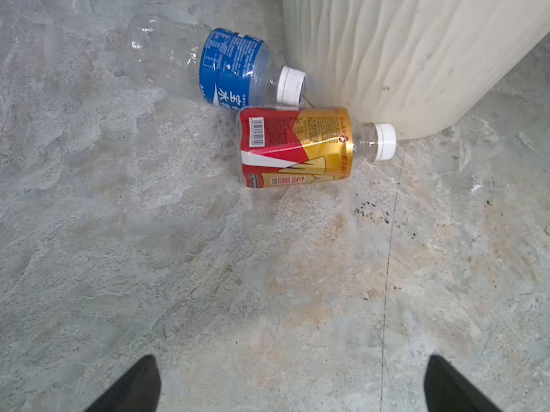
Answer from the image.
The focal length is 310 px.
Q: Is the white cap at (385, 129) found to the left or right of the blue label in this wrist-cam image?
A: Right.
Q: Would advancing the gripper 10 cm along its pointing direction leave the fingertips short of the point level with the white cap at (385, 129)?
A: Yes.
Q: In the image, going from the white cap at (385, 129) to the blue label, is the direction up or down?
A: Up.
